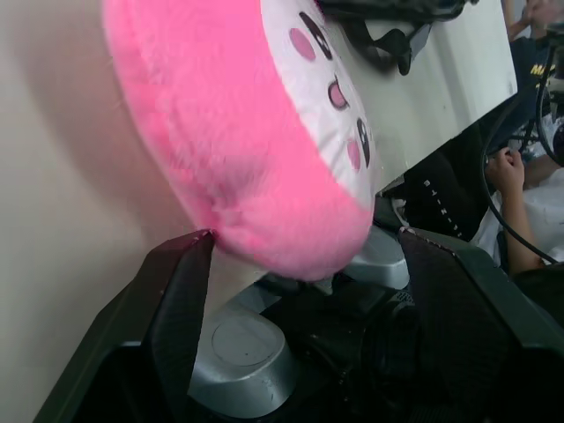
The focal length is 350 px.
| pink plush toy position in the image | (265, 142) |
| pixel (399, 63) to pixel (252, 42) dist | 20 centimetres. |
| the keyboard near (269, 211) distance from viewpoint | No keyboard visible. |
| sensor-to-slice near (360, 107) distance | Not in this picture. |
